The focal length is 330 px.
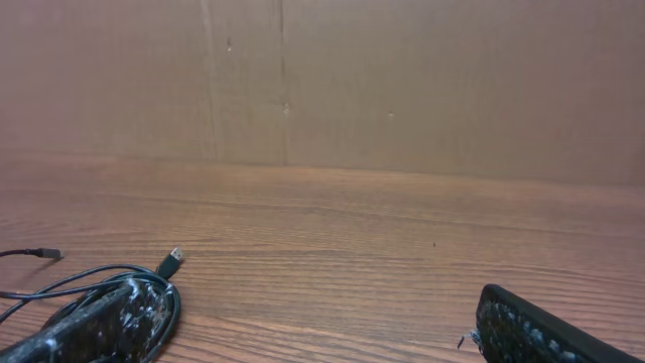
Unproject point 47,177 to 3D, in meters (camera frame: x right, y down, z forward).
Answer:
(-0.517, -0.004, 0.616)

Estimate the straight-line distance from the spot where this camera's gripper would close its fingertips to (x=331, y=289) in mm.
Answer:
269

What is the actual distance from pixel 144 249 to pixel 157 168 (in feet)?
0.909

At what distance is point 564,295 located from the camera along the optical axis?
337 millimetres

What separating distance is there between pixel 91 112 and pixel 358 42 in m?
0.570

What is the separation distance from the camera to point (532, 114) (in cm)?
54.7

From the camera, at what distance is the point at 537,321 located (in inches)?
2.81

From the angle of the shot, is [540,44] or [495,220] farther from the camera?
[540,44]

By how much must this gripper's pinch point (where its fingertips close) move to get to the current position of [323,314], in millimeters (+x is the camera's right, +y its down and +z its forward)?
(4, 97, 227)

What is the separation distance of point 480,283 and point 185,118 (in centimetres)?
58.5

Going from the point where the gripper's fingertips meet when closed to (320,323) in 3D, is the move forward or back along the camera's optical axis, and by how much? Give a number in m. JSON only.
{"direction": "forward", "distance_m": 0.217}

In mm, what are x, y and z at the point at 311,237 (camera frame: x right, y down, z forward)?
(-10, 77, 438)

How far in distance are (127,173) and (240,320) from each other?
0.458m

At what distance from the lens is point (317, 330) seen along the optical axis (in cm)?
30.4

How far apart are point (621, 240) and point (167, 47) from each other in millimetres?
768

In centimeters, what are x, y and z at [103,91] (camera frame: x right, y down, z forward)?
(-44.0, -18.0, 65.9)

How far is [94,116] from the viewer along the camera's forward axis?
0.687m

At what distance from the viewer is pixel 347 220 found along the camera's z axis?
473 mm

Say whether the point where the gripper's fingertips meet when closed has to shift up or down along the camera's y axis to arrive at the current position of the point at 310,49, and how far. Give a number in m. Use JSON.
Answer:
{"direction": "up", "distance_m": 0.259}

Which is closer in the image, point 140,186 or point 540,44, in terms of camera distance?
point 540,44

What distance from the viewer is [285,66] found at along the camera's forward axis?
1.906 ft

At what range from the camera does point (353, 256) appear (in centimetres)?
40.0

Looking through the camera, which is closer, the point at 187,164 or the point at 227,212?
the point at 227,212

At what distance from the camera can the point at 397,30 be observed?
52.7 centimetres

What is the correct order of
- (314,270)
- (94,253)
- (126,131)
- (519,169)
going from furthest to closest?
(126,131) → (519,169) → (94,253) → (314,270)

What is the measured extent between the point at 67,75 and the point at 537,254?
2.877 ft

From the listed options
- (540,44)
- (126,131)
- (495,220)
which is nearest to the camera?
(495,220)
